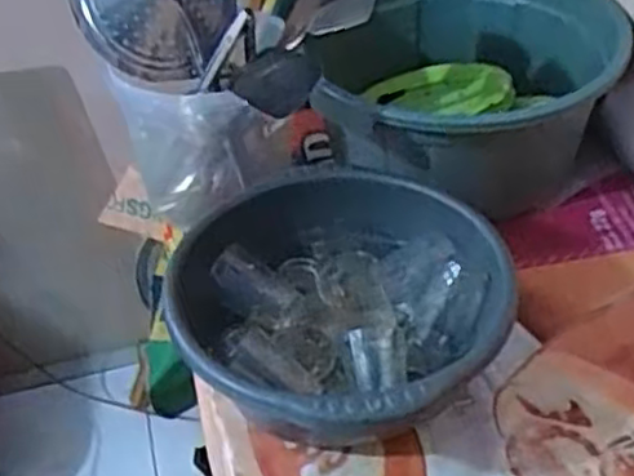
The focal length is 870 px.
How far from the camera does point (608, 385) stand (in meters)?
0.945

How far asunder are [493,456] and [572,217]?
404mm

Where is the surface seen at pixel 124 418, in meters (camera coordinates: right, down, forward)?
(-0.412, 0.387, 1.850)

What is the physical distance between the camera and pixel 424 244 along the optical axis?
100.2 cm

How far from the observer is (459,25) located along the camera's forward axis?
4.475 ft

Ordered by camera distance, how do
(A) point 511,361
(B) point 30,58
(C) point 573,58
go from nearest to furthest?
(A) point 511,361, (C) point 573,58, (B) point 30,58

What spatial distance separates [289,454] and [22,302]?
3.945 ft

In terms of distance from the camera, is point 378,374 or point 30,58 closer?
point 378,374

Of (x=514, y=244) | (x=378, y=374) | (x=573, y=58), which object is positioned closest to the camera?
(x=378, y=374)

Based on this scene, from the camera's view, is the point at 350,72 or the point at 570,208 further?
the point at 350,72

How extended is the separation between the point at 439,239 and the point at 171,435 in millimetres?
1020

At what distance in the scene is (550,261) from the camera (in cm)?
111.1

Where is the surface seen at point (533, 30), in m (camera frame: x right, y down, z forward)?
(0.331, -0.318, 1.337)

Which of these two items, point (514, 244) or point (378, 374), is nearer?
point (378, 374)

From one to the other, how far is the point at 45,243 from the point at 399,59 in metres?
0.927

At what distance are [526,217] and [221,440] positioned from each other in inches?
20.21

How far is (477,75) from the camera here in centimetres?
134.9

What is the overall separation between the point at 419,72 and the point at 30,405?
3.805ft

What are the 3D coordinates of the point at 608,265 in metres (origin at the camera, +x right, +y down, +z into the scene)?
(0.368, 0.034, 1.103)

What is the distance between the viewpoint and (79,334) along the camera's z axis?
200.0 centimetres

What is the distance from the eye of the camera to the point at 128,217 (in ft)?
4.655

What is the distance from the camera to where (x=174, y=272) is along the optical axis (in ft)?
3.205

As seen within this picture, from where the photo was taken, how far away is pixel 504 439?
911 millimetres
